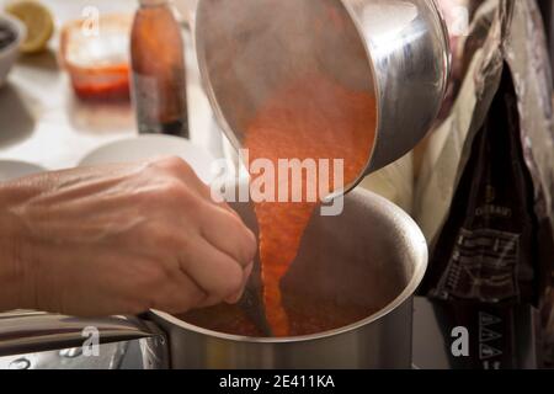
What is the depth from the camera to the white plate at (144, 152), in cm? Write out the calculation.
Edges: (81, 158), (211, 175)
Real size across the line of sight ~ 18.8 cm
Size in the image = sqrt((211 - 81)**2 + (175 - 158)**2) = 131 px
Focal length ~ 880 px
Distance = focal length * real size / size in the image = 880 * 18.8 / 131 = 126.3 cm
